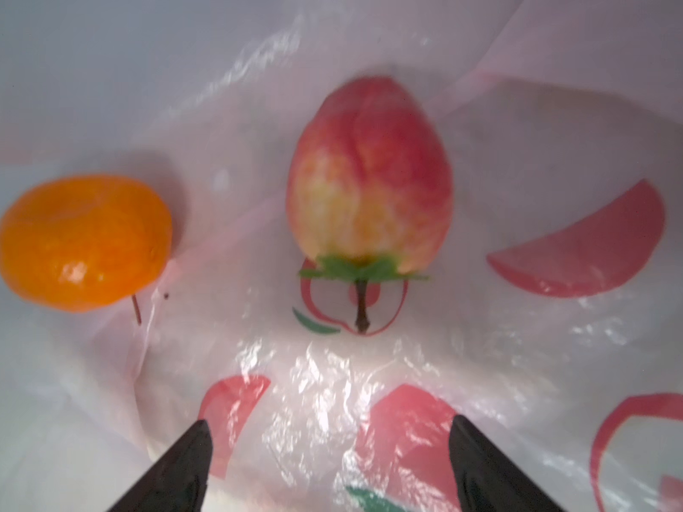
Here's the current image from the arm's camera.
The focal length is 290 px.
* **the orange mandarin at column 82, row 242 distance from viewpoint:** 10.7 centimetres
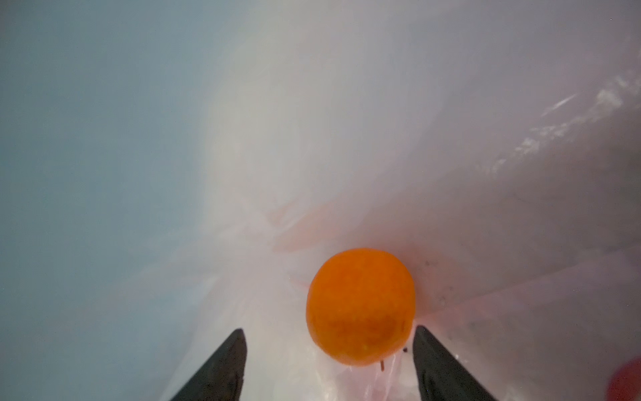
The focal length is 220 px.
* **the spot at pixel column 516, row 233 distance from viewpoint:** 10.2 centimetres
